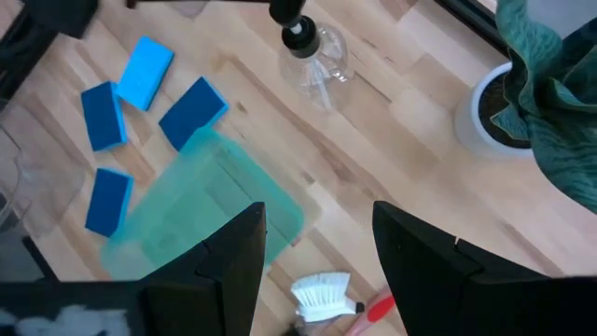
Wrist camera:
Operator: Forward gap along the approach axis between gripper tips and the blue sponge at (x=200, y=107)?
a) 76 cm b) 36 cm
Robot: b
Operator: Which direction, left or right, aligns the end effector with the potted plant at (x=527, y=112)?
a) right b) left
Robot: a
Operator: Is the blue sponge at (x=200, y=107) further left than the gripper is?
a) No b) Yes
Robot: b
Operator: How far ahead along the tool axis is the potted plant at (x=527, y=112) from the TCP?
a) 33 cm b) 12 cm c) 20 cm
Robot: b
